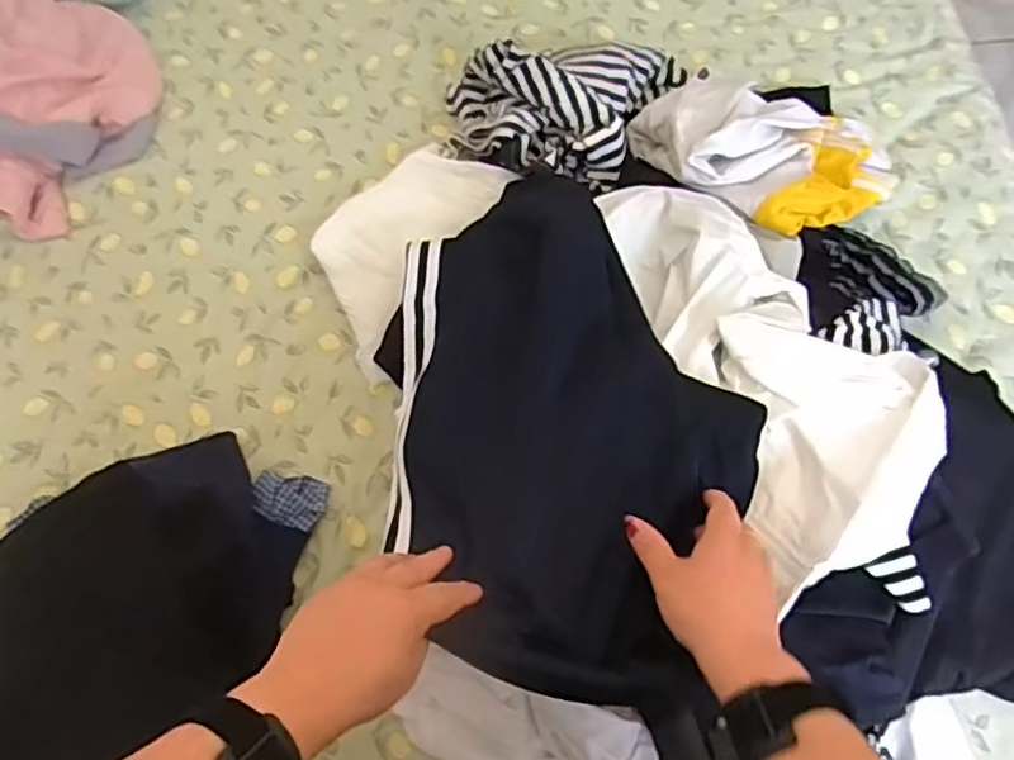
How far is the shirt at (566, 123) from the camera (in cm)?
86.4
